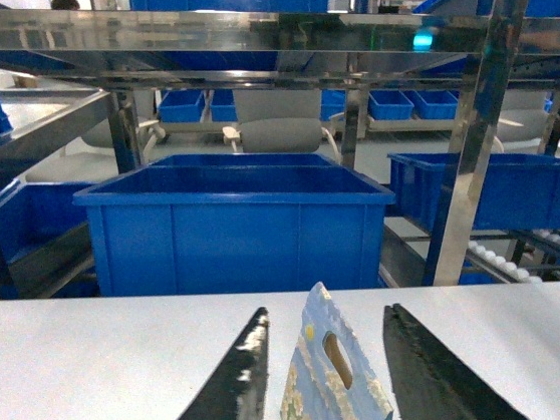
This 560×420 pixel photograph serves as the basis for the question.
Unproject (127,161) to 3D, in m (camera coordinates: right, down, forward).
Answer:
(-0.436, -0.138, 1.185)

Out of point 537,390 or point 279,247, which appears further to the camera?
point 279,247

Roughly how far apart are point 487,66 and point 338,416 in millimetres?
398

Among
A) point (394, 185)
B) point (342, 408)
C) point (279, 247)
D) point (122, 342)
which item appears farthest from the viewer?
point (394, 185)

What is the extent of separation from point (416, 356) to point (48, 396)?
0.451 metres

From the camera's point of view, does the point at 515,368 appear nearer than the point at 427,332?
No

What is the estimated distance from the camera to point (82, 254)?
87.0cm

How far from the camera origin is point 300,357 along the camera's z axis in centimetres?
32.8

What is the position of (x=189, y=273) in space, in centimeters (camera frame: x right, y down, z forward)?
(-13.8, 9.7, 61.9)

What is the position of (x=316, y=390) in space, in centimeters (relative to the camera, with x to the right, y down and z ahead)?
(2.8, 13.9, 30.2)

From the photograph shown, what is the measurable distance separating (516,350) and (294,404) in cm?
29.3

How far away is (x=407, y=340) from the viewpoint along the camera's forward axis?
8.4 centimetres

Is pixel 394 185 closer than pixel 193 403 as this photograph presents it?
No

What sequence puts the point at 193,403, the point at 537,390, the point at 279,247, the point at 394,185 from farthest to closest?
the point at 394,185, the point at 279,247, the point at 537,390, the point at 193,403

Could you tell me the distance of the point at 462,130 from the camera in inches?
19.20

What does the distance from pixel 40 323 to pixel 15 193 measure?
97.9 cm

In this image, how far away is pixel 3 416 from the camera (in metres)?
0.386

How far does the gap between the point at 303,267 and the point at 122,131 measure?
2.506 ft

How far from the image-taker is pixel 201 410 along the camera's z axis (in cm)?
6.6

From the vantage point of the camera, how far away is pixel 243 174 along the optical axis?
0.926 metres

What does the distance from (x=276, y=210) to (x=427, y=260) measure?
0.235m

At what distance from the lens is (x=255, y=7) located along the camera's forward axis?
27.39 inches

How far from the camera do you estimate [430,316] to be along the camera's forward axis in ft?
1.684
